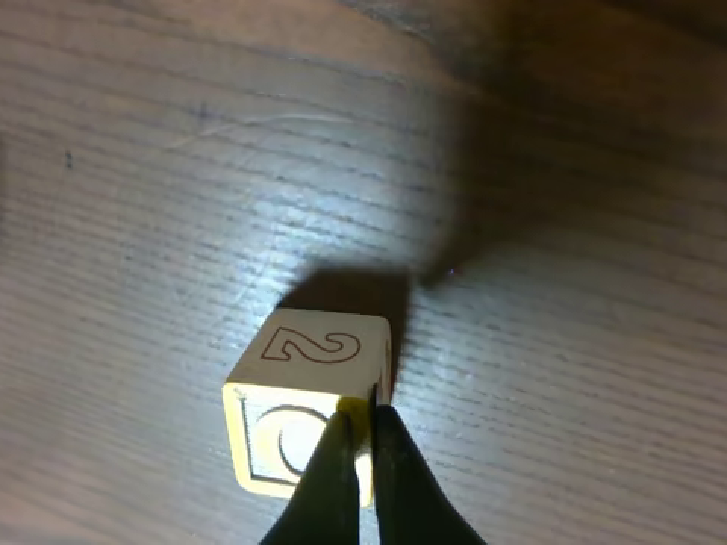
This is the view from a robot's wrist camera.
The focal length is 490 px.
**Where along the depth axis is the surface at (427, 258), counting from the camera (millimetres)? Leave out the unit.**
110

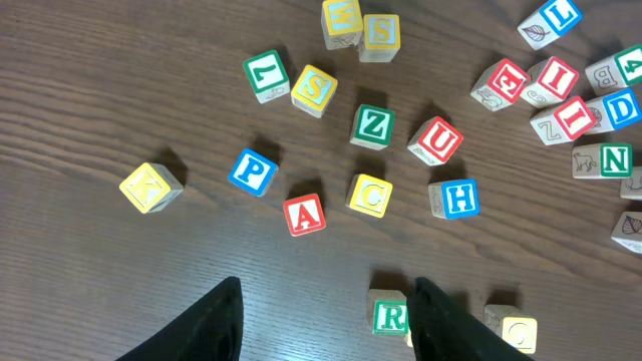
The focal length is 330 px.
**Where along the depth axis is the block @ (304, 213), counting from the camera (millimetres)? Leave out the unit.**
265

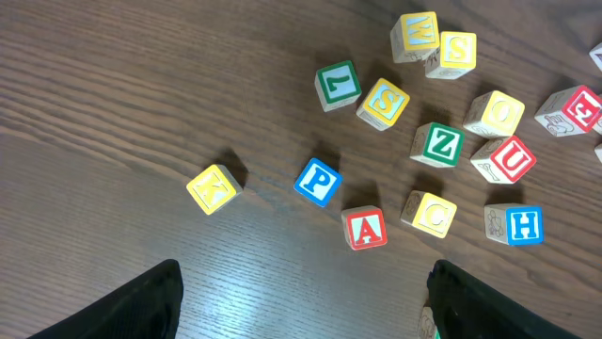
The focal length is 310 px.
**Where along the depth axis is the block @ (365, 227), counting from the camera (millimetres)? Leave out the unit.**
246

